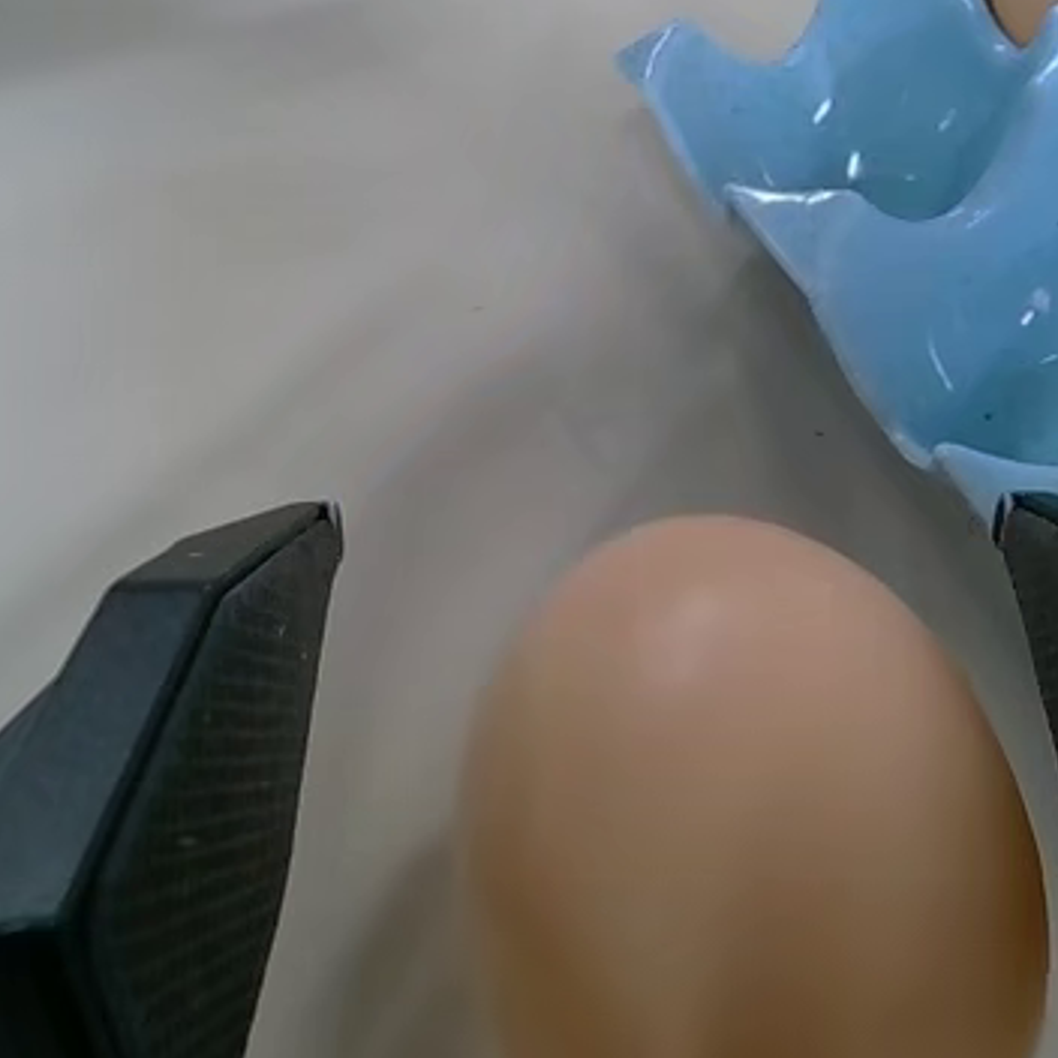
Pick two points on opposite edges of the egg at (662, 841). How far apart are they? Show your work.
Physical span ≈ 4.1 cm
Edge pixels: (461, 841), (1032, 841)
Span in pixels = 1032 − 461 = 571 px
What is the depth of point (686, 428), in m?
0.147
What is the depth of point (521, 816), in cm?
8.5
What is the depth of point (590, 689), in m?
0.085
